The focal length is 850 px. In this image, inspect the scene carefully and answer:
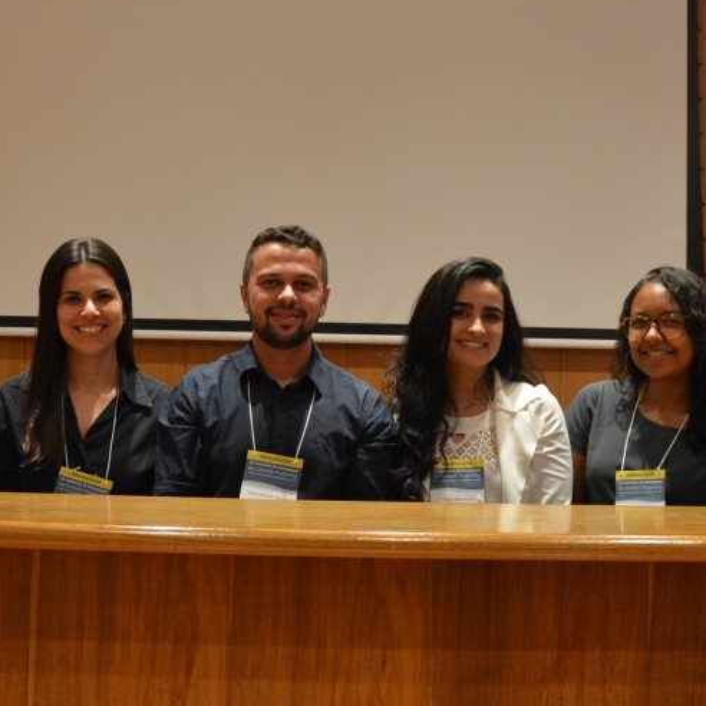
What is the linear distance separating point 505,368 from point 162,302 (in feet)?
5.67

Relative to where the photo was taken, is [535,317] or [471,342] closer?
[471,342]

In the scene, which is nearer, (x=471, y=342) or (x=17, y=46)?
(x=471, y=342)

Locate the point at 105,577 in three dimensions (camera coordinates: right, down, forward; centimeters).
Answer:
(-37, 34, 127)

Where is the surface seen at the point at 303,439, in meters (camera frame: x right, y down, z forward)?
(-0.12, 0.21, 2.10)

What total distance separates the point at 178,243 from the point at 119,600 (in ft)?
7.86

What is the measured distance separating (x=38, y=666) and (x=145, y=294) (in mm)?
2382

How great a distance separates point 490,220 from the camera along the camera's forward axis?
345cm

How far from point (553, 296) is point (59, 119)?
7.02ft

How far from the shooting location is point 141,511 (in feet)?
4.38

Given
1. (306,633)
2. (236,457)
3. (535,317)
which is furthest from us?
(535,317)

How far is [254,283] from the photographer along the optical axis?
2.24 meters

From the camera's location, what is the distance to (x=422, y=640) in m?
1.26

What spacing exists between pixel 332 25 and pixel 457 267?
1721mm

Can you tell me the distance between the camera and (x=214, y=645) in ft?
4.14

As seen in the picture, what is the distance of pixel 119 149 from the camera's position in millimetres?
3496

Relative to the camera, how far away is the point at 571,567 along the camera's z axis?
1269 millimetres

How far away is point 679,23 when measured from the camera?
346cm

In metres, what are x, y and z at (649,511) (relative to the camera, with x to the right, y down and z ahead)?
(0.51, 0.27, 1.46)

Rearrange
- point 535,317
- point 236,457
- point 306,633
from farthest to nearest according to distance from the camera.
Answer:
point 535,317, point 236,457, point 306,633

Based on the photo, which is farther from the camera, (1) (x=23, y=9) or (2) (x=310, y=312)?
(1) (x=23, y=9)

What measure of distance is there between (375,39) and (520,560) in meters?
2.73

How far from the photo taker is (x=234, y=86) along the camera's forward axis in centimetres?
349
